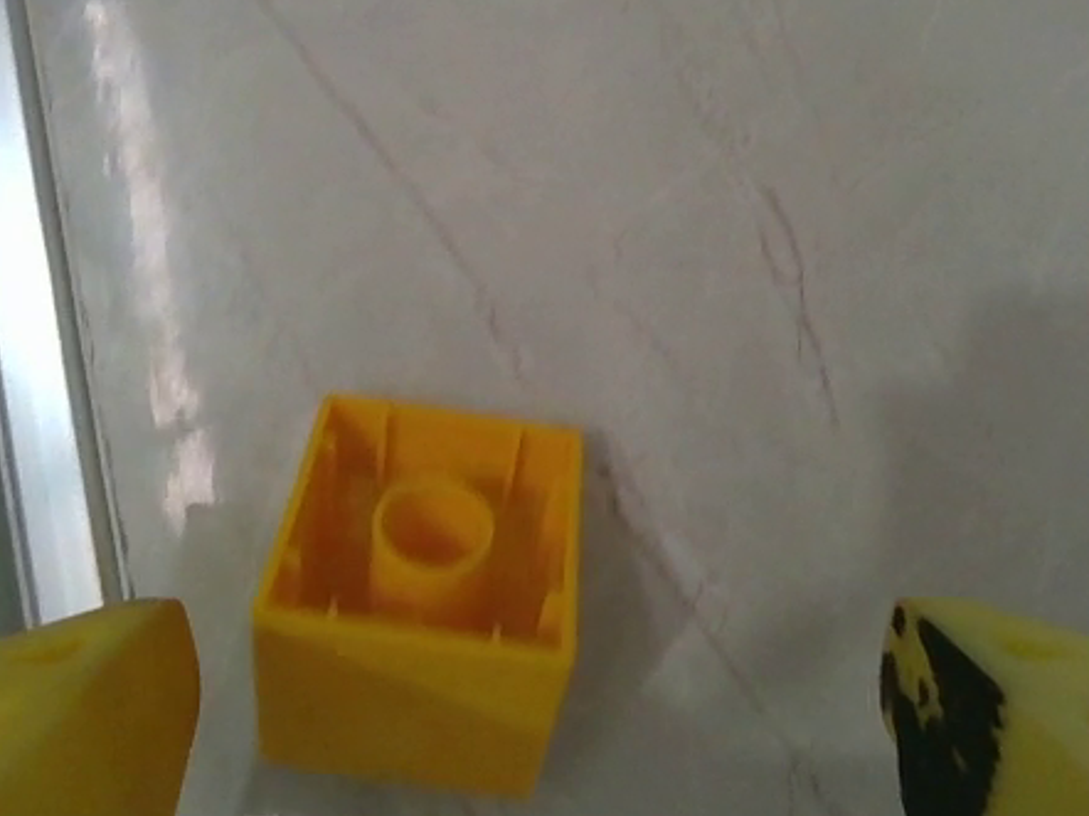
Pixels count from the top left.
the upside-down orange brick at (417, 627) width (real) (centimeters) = 3.2
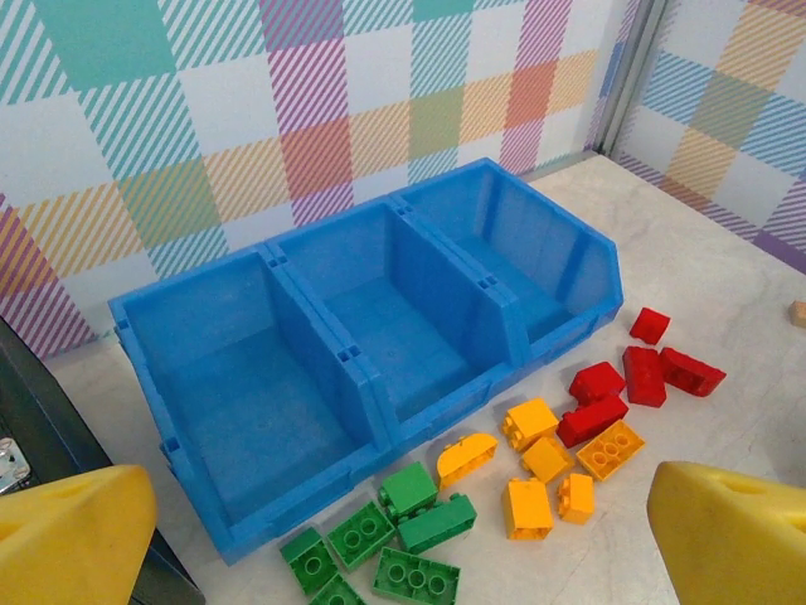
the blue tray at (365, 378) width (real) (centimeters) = 24.8
